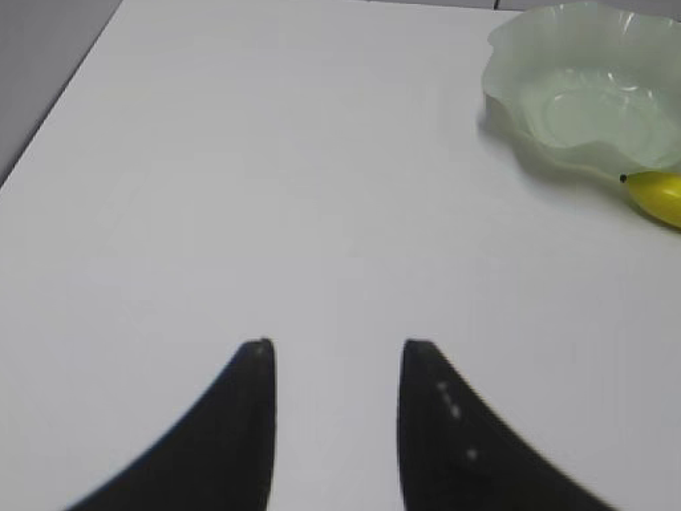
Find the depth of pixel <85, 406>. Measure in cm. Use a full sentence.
The depth at pixel <85, 406> is 38.2 cm.
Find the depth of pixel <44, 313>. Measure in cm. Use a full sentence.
The depth at pixel <44, 313> is 42.1 cm.
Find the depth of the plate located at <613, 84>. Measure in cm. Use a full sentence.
The depth at the plate located at <613, 84> is 59.5 cm.
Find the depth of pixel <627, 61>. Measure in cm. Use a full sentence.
The depth at pixel <627, 61> is 58.8 cm.
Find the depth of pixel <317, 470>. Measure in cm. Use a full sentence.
The depth at pixel <317, 470> is 36.4 cm.
